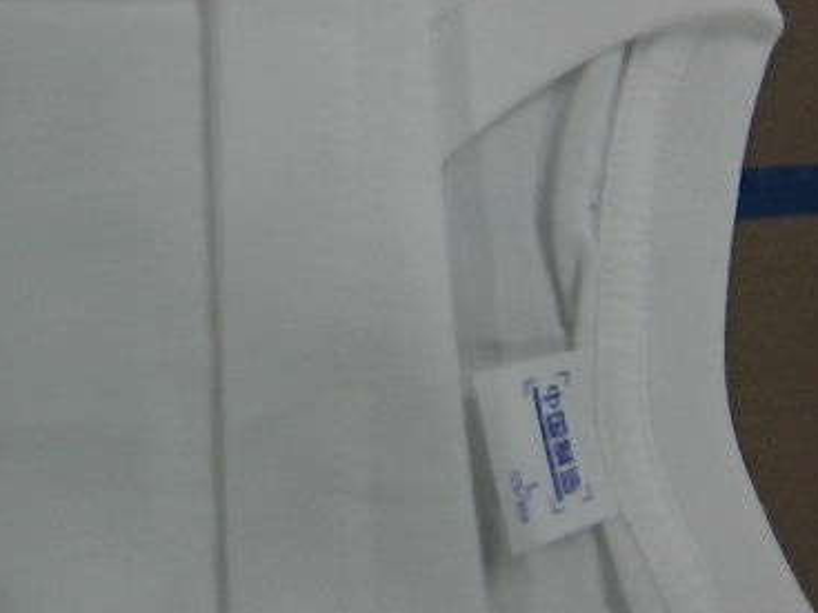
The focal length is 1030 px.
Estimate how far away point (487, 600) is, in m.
0.173
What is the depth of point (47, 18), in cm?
16.1
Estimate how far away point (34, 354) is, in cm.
15.7
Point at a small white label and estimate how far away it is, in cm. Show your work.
Pixel: (536, 405)
Edge pixels: (531, 364), (567, 533)
Apparent size = √((567 − 531)² + (533 − 364)²) = 173 px
True size ≈ 3.0 cm
Distance from the camera = focal length × true size / apparent size = 1030 × 3.0 / 173 = 17.9 cm
